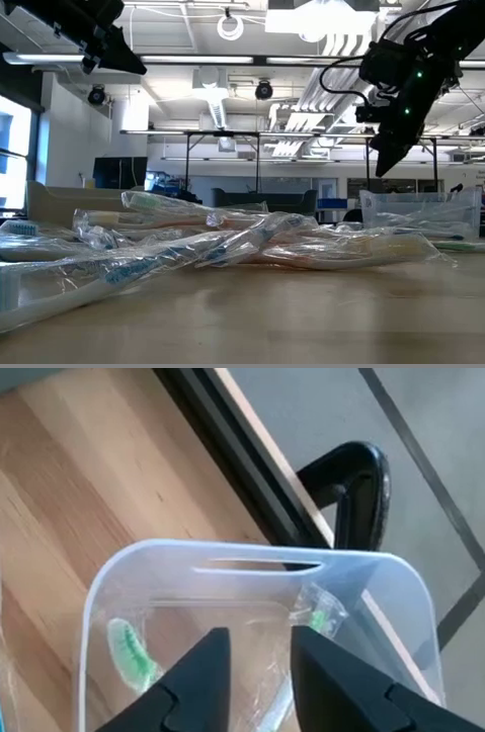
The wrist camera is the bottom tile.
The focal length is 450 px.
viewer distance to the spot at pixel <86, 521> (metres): 0.205
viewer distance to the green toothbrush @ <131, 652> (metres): 0.185
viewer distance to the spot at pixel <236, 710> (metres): 0.215
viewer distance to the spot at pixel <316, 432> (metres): 1.447
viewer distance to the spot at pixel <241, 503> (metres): 0.246
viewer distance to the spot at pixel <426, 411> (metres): 1.739
